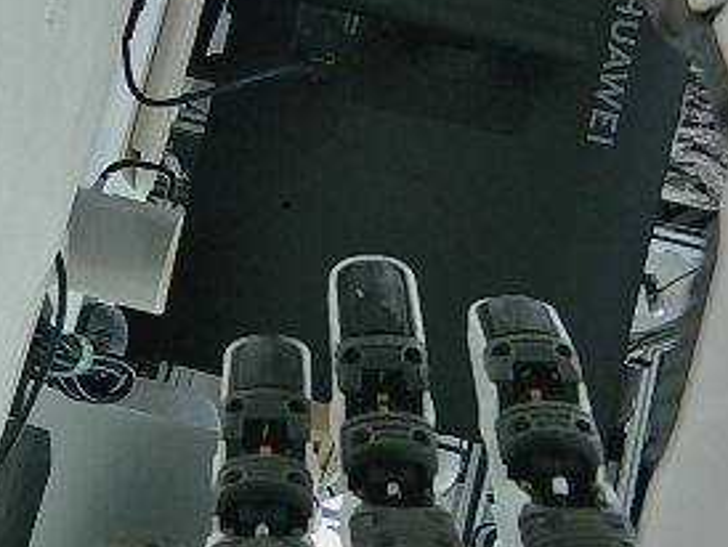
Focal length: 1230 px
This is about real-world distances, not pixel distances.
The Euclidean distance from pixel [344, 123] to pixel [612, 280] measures 20.7 centimeters.
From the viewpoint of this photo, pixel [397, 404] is 24.8 centimeters away.
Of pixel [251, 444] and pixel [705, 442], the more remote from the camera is pixel [251, 444].
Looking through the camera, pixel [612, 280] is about 82.7 centimeters away.
